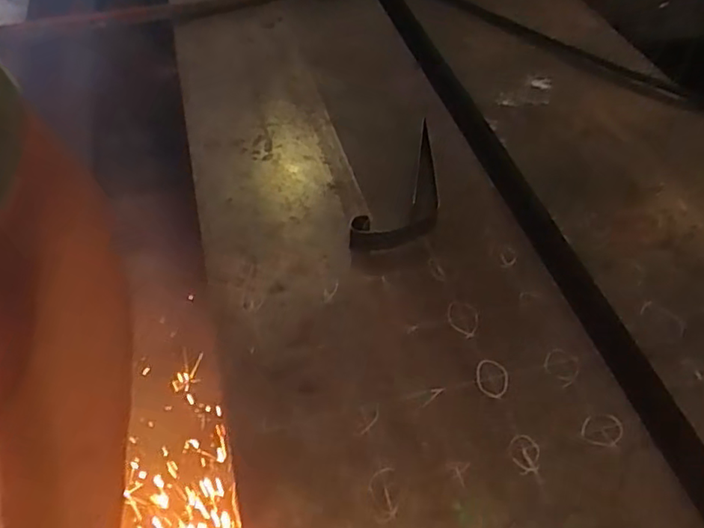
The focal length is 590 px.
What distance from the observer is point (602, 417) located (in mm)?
582

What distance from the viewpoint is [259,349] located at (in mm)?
630

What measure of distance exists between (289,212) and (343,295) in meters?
0.16

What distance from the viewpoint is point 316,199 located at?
0.78 m

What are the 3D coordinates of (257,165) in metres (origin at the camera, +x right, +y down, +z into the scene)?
(-0.129, -0.135, 0.817)

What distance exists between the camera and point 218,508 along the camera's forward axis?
87.6 cm

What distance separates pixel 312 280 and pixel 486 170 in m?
0.34

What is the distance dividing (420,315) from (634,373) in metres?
0.24

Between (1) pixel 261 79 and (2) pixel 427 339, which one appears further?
(1) pixel 261 79

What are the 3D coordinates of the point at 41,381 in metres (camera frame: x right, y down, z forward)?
(-0.145, 0.055, 0.283)

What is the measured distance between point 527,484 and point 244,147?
566mm

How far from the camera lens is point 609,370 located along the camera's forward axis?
0.63 metres

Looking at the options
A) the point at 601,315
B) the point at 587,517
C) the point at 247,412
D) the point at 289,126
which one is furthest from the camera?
the point at 289,126

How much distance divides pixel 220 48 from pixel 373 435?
725 mm

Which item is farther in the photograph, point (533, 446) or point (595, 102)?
point (595, 102)

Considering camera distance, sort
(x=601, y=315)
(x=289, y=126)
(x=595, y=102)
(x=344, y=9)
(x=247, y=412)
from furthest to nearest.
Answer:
(x=344, y=9), (x=595, y=102), (x=289, y=126), (x=601, y=315), (x=247, y=412)

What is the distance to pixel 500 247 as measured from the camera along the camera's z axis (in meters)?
0.73

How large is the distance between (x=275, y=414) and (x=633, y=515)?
1.116 feet

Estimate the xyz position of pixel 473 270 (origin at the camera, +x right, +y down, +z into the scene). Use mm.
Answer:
(144, 8, 700)

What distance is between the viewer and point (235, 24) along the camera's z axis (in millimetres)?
1078

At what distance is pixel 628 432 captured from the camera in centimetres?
57.3

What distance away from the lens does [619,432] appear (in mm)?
571

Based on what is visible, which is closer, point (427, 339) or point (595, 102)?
point (427, 339)
